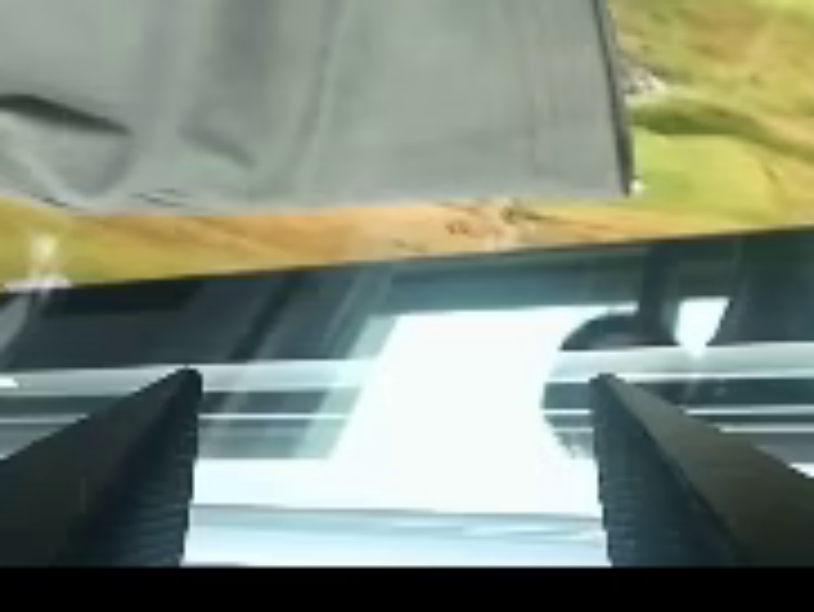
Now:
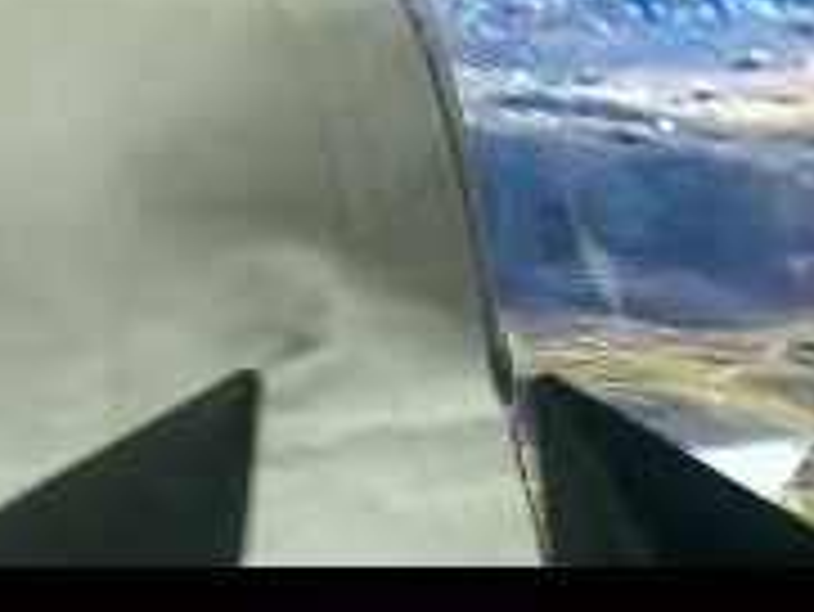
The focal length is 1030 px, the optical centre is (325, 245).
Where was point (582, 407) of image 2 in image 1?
on the gripper
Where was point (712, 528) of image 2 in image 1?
on the gripper
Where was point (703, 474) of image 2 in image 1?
on the gripper
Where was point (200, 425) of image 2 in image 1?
on the gripper
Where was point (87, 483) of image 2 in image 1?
on the gripper
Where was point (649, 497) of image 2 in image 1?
on the gripper
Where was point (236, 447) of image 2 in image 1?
on the gripper
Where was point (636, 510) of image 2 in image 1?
on the gripper
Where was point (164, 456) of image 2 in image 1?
on the gripper
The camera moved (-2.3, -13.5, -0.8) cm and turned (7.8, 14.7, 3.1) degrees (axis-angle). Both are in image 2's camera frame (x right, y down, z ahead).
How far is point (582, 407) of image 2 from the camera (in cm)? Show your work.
Same point in image 1: it moves with the camera, so can't triangulate
Depth ≈ 15.1 cm
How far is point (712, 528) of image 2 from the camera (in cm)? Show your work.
Same point in image 1: it moves with the camera, so can't triangulate
Depth ≈ 11.0 cm
